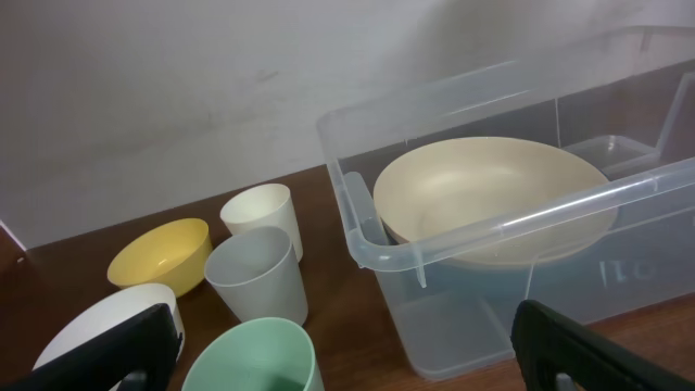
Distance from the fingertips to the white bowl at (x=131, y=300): 13.8 inches.
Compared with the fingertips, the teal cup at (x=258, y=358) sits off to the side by 2.3 inches left.
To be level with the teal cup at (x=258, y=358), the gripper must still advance 3.6 inches.
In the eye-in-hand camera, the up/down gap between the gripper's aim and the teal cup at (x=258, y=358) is 5.0 inches down.
